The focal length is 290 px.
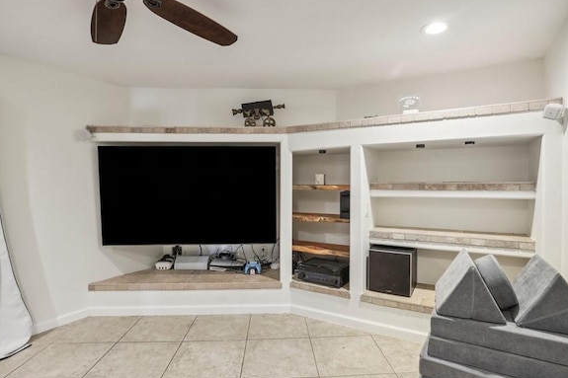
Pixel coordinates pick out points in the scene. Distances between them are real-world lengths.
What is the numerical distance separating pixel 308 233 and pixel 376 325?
1.19 meters

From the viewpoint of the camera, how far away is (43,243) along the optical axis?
2.72 meters

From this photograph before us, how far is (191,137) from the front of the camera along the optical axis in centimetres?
297

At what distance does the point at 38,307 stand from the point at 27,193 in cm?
102

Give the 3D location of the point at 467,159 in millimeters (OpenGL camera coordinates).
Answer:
(1693, 274, -2627)

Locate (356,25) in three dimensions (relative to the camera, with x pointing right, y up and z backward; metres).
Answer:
(0.49, 1.12, -1.97)

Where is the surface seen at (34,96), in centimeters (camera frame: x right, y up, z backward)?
(-220, 82, -264)

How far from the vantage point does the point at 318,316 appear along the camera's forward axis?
2824mm

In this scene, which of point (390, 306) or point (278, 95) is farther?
point (278, 95)

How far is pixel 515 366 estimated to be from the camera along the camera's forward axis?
1261 millimetres

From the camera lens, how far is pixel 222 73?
288 cm

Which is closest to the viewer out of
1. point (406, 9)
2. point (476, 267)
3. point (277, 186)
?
point (476, 267)

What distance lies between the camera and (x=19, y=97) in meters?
2.56

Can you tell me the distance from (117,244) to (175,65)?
1.88 m

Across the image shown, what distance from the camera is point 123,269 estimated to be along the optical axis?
3.27 metres

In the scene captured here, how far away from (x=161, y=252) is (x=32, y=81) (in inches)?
82.3

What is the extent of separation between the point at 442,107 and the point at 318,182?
1385 millimetres

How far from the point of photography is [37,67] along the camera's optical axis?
265cm

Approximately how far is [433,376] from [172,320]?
236cm

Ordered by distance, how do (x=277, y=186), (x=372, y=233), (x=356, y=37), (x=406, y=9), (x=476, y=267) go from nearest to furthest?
1. (x=476, y=267)
2. (x=406, y=9)
3. (x=356, y=37)
4. (x=372, y=233)
5. (x=277, y=186)

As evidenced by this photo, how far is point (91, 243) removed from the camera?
9.98ft
